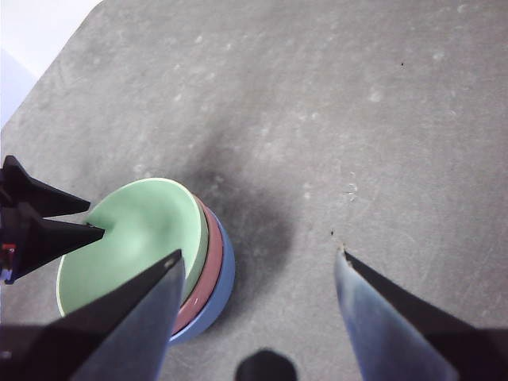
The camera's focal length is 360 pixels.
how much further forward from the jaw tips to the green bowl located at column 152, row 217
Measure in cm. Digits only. 22.3
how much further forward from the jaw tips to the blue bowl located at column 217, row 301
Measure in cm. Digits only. 15.1
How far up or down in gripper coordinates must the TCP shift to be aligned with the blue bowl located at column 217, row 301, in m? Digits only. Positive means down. 0.140
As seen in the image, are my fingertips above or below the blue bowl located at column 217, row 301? above
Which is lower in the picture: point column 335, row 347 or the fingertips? point column 335, row 347
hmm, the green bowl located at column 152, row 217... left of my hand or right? left
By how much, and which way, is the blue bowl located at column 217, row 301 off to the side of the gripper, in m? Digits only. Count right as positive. -0.038
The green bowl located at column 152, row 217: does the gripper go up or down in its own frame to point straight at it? down
